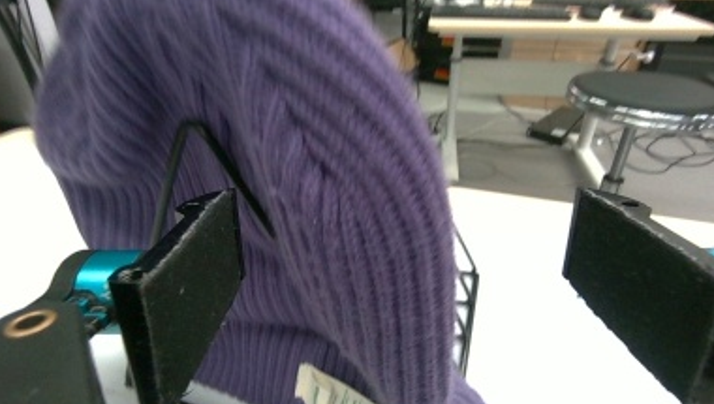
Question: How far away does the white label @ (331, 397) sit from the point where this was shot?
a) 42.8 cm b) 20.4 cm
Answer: b

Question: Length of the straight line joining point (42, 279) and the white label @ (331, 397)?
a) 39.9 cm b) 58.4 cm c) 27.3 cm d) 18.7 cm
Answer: c

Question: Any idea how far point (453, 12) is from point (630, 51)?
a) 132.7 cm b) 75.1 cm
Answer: b

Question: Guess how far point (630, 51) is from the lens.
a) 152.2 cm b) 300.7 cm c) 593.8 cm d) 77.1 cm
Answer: a

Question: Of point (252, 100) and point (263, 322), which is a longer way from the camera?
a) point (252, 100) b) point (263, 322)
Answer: b

